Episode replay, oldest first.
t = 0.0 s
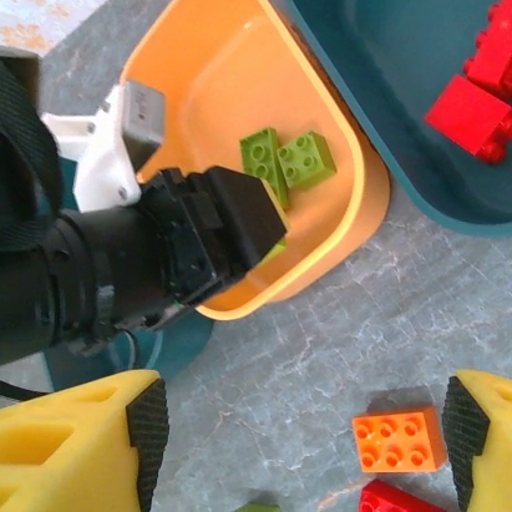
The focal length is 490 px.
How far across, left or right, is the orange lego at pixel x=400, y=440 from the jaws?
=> Right by 5.7 centimetres.
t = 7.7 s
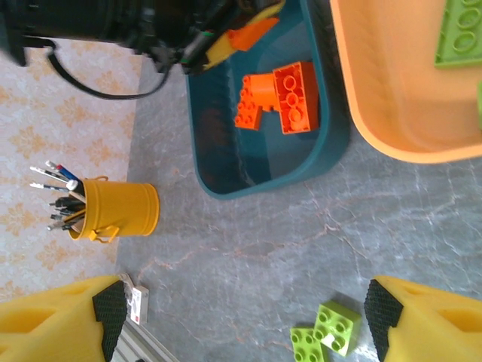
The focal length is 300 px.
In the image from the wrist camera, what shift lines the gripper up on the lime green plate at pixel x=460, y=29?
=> Right by 15.3 centimetres, up by 7.7 centimetres.
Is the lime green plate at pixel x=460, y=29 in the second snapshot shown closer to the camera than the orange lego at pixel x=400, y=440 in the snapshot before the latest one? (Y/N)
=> Y.
